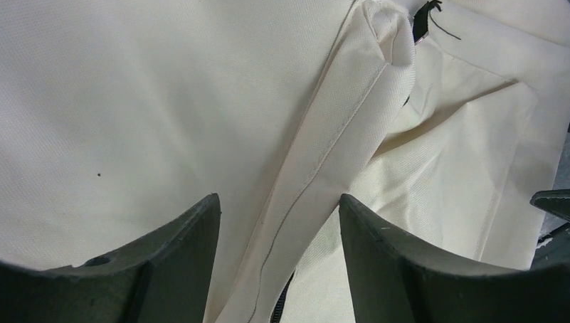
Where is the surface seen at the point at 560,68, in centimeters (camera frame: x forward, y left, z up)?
(22.4, -20.1, 6.8)

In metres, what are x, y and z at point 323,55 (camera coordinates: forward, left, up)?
(0.176, -0.022, 0.061)

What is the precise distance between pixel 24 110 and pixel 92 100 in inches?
1.15

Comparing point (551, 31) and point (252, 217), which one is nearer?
point (252, 217)

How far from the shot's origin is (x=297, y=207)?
16.5 centimetres

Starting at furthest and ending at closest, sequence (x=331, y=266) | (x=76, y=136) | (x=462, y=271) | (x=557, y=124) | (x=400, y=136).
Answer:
(x=557, y=124) > (x=400, y=136) > (x=331, y=266) > (x=76, y=136) > (x=462, y=271)

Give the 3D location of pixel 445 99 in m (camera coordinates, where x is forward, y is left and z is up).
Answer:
(0.221, -0.115, 0.044)

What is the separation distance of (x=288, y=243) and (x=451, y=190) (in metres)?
0.135

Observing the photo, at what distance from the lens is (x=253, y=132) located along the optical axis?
17.7cm

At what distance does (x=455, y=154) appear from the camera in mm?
221

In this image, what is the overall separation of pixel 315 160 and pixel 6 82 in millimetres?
152

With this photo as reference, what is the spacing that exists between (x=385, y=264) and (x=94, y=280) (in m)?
0.067

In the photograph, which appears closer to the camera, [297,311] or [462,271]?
[462,271]

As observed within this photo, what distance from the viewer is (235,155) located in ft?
0.574

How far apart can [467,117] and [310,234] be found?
0.150 m

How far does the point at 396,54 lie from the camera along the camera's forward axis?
0.547ft

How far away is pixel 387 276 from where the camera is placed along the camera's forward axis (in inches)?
3.17

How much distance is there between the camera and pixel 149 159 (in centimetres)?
16.4

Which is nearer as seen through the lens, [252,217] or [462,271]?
[462,271]

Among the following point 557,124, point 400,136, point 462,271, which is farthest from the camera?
point 557,124

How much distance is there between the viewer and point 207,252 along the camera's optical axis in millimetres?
119

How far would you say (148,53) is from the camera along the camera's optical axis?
159 mm
